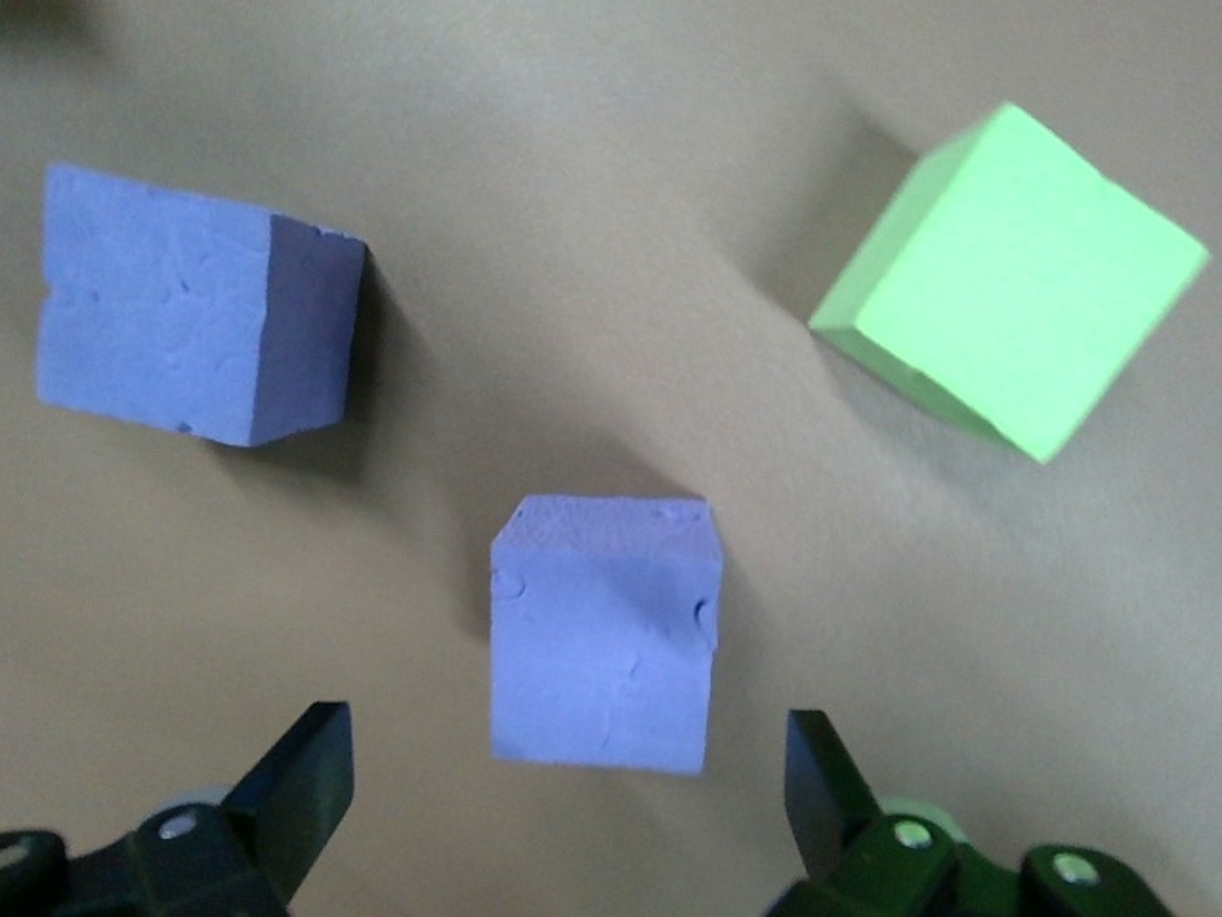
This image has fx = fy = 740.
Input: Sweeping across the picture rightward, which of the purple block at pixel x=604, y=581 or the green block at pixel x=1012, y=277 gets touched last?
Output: the green block
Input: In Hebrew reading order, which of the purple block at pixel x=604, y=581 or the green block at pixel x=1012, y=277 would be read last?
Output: the purple block
